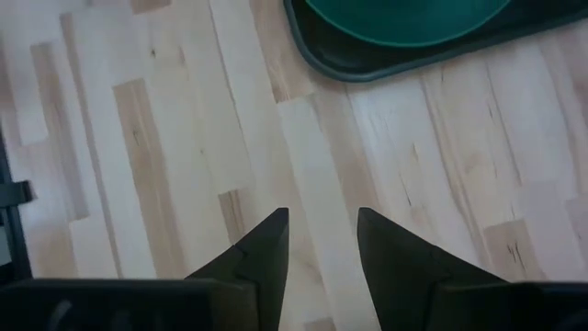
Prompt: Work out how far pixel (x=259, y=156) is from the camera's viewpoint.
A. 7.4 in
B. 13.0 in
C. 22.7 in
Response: B

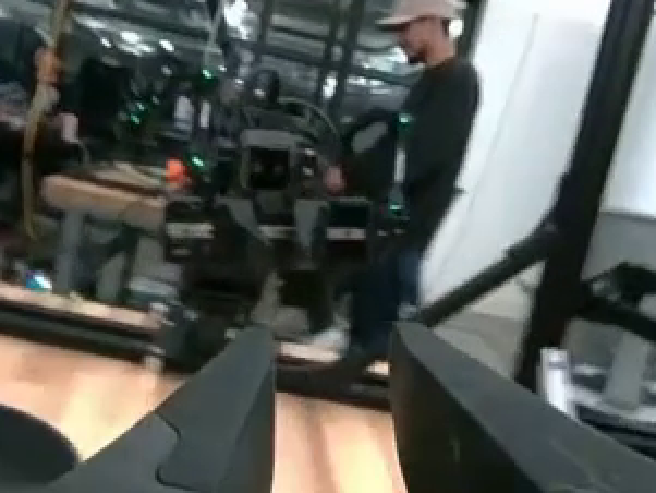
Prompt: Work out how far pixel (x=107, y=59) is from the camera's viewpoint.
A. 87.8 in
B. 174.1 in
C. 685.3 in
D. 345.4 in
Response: B

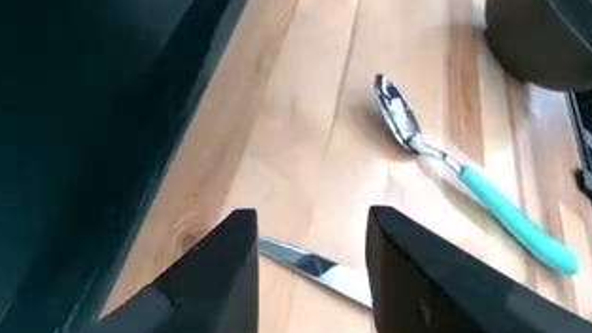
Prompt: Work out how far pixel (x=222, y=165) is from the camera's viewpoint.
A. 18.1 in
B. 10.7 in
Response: B

